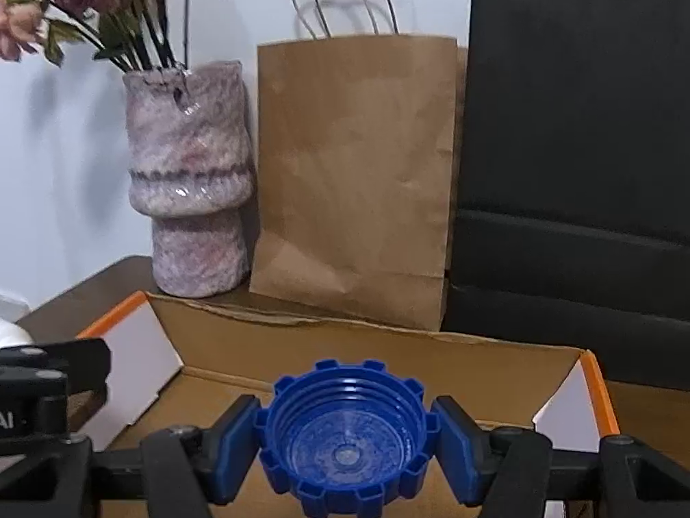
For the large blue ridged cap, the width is 4.5 cm.
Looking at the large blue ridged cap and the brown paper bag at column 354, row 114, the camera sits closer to the large blue ridged cap.
